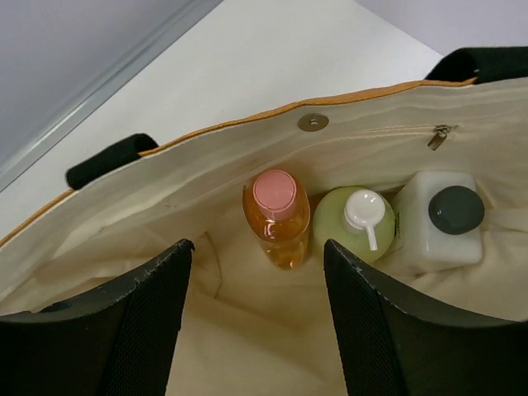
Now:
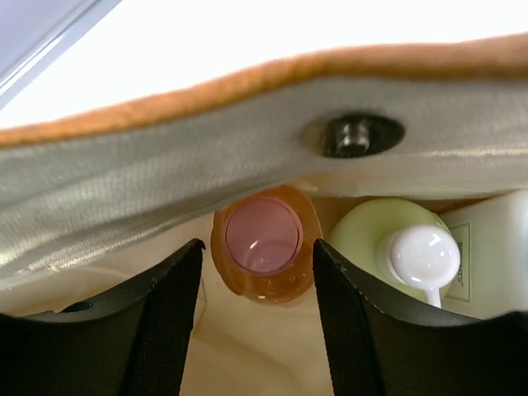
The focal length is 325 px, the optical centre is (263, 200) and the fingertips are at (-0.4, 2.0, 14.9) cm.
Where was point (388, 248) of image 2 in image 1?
[344, 208]
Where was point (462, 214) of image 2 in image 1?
[397, 195]
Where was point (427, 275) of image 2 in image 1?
[365, 217]
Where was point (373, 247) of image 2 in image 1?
[338, 214]
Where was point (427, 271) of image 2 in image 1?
[365, 214]
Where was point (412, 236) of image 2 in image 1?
[356, 195]
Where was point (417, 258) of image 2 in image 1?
[359, 208]
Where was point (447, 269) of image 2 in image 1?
[376, 211]
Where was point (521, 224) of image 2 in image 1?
[421, 192]
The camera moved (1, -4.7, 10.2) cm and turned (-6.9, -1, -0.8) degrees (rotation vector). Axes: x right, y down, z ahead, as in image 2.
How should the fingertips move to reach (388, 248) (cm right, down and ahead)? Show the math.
In image 1: (344, 208)
Lens distortion: small
Corrected for the turn = (344, 208) rotated by (6.9, 1, 0.8) degrees = (351, 170)
Disparity in y = 170 − 248 = -78 px
Pixels from centre = 170 − 200 = -30 px
Depth = (focal length × move down − pixels from centre × move ahead) / disparity = (325 × (-4.7) − (-30) × 10.2) / (-78) = (-1527.5 − (-306)) / (-78) = -1221.5 / (-78) = 15.7 cm
Right of the camera = (x − centre x) × depth / focal length = (388 − 263) × 15.7 / 325 = 6.0 cm
Down from the camera = (y − centre y) × depth / focal length = (248 − 200) × 15.7 / 325 = 2.3 cm
From the fingertips = (right, down, depth) − fingertips = (6.0, 2.3, 15.7) − (-0.4, 2.0, 14.9) = (6.4, 0.3, 0.8) cm
If I closed now, would that point be between the fingertips? no
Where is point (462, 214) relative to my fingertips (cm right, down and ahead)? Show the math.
In image 1: (397, 195)
Lens distortion: small
Corrected for the turn = (397, 195) rotated by (6.9, 1, 0.8) degrees = (405, 157)
Disparity in x = 405 − 462 = -57 px
Pixels from centre = 405 − 263 = 142 px
Depth = (focal length × move right − pixels from centre × move ahead) / disparity = (325 × 1 − 142 × 10.2) / (-57) = (325 − 1448.4) / (-57) = -1123.4 / (-57) = 19.7 cm
Right of the camera = (x − centre x) × depth / focal length = (462 − 263) × 19.7 / 325 = 12.1 cm
Down from the camera = (y − centre y) × depth / focal length = (214 − 200) × 19.7 / 325 = 0.8 cm
From the fingertips = (right, down, depth) − fingertips = (12.1, 0.8, 19.7) − (-0.4, 2.0, 14.9) = (12.5, -1.2, 4.8) cm
If I closed now, would that point be between the fingertips? no
